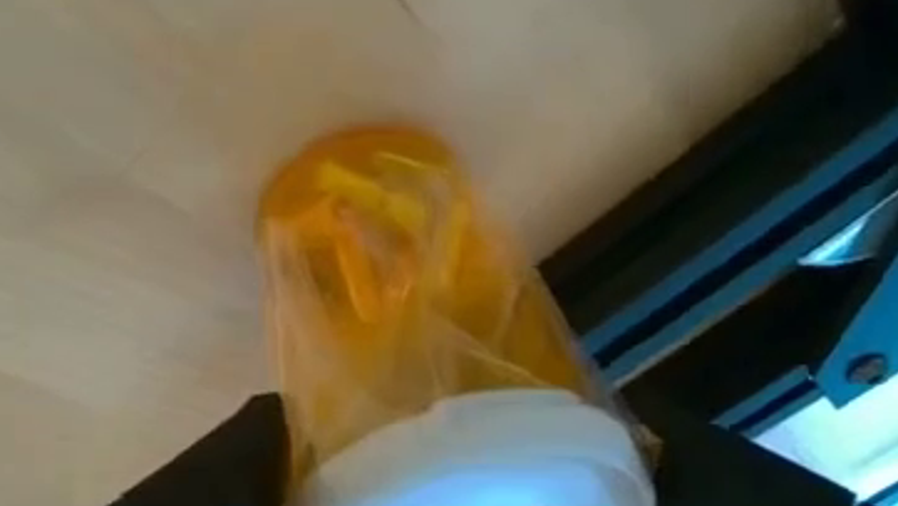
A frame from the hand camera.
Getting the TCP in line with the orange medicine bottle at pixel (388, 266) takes 0.9 cm left and 2.4 cm up.
